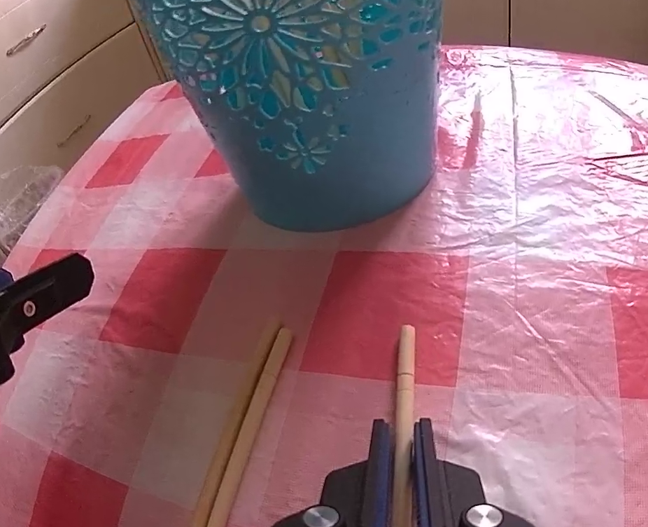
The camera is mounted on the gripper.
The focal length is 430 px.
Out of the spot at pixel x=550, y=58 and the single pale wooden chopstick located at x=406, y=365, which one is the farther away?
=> the spot at pixel x=550, y=58
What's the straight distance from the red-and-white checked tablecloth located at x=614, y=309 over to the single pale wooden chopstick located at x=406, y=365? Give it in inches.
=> 3.2 in
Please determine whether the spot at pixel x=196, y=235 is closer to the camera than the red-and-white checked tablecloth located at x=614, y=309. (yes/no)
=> no
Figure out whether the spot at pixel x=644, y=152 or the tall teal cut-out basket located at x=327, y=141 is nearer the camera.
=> the tall teal cut-out basket located at x=327, y=141
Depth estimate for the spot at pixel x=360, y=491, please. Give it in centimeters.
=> 8.3 cm
